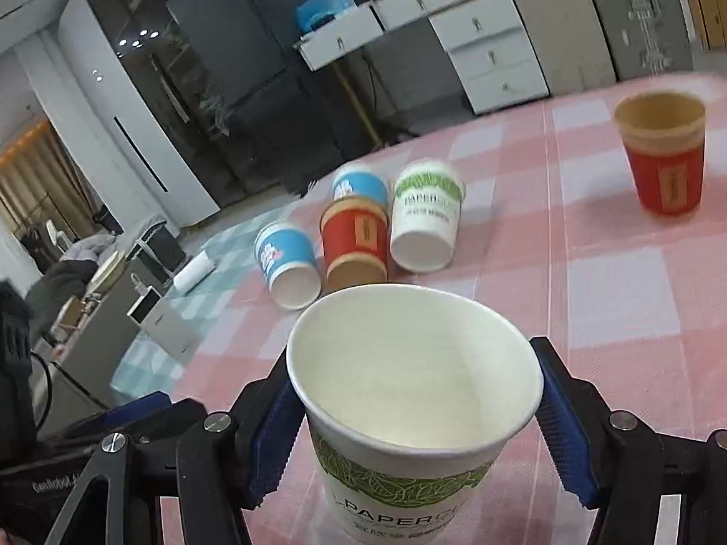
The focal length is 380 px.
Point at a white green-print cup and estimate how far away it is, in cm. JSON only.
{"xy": [430, 193], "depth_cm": 33.8}
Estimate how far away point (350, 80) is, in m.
2.02
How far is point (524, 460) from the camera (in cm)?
18.5
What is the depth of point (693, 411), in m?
0.15
